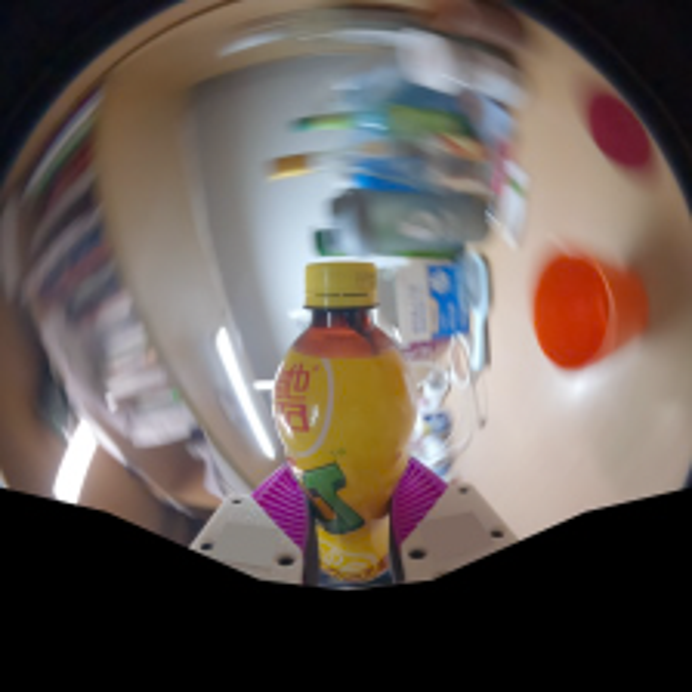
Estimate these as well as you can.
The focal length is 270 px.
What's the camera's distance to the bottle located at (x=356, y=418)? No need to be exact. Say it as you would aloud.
eight centimetres

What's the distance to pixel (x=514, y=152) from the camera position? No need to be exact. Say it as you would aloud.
twenty centimetres

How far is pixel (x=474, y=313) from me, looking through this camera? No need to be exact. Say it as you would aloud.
thirty-nine centimetres

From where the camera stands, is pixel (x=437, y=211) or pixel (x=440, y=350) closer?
pixel (x=437, y=211)

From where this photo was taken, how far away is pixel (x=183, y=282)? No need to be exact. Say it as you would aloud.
thirty-eight centimetres

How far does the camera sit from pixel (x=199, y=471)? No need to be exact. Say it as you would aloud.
seventy-three centimetres

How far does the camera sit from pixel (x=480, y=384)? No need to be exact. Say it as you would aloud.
forty-two centimetres

